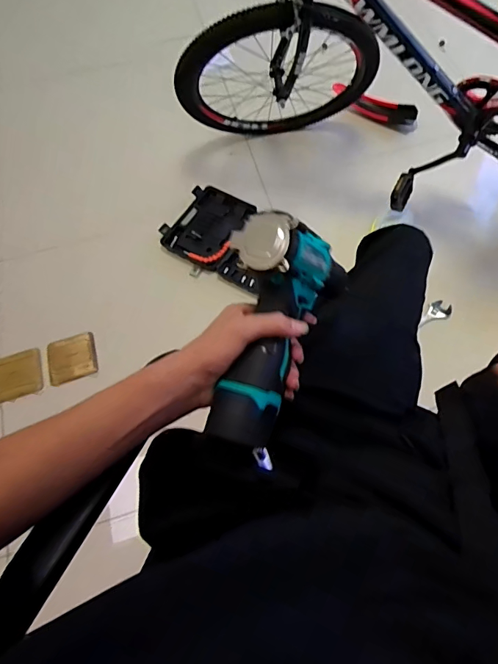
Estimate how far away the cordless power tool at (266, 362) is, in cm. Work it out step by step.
Edges: (297, 218), (211, 437)
True size parallel to the image plane ≈ 21.3 cm
Size in the image = √((297 − 211)² + (437 − 218)²) = 235 px
Focal length ≈ 430 px
Distance from the camera = focal length × true size ÷ size in the image = 430 × 21.3 ÷ 235 = 39.0 cm
